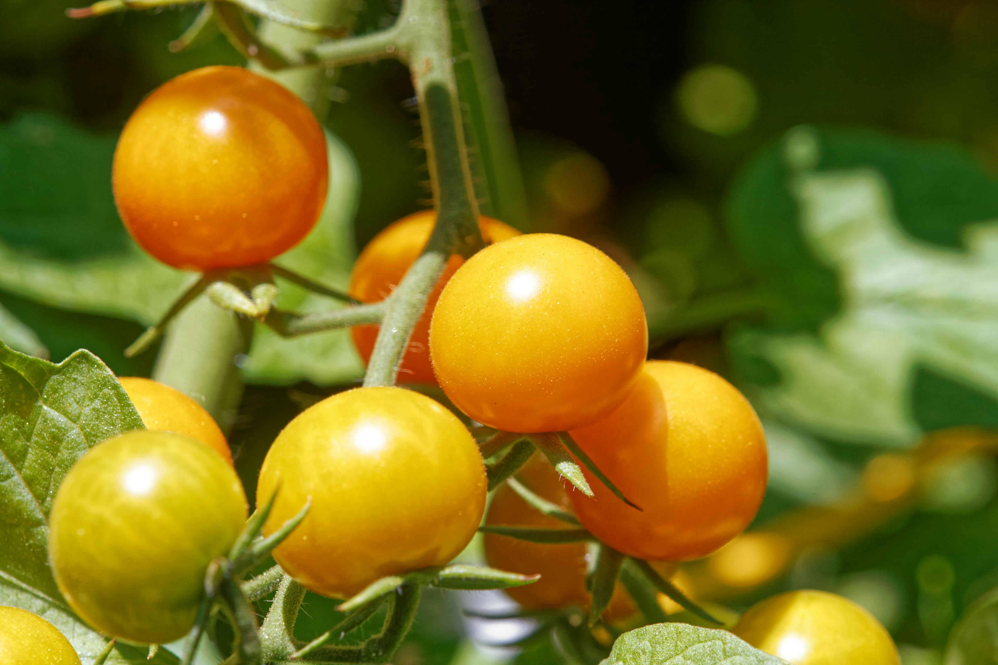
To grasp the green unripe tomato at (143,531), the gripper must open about 2 centimeters.
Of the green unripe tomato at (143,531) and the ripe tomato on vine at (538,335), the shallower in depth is the green unripe tomato.
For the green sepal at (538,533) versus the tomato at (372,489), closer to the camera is the tomato.
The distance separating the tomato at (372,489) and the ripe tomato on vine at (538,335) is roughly 3 centimeters.
